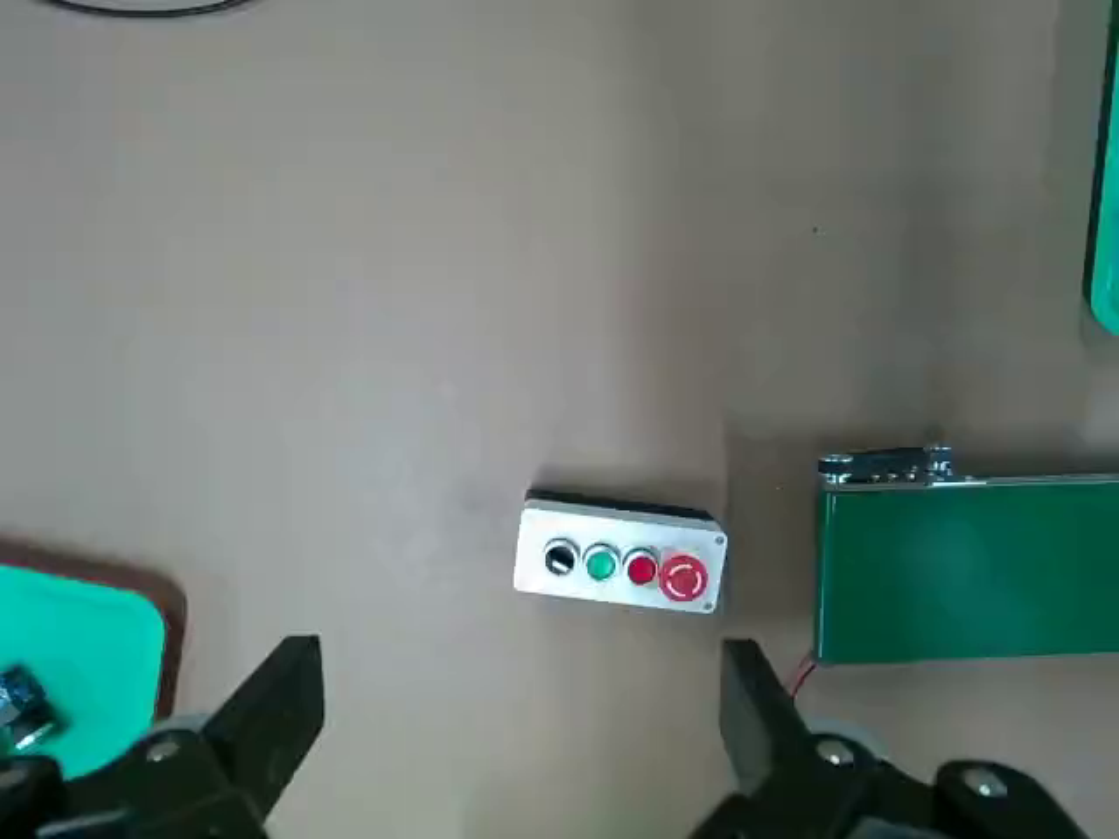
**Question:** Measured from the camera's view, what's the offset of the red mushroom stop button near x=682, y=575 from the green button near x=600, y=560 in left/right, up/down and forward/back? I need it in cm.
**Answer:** 6.5 centimetres to the right, 1.1 centimetres down and 0.7 centimetres back

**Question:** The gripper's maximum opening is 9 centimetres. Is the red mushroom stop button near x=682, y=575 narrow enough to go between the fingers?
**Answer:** Yep

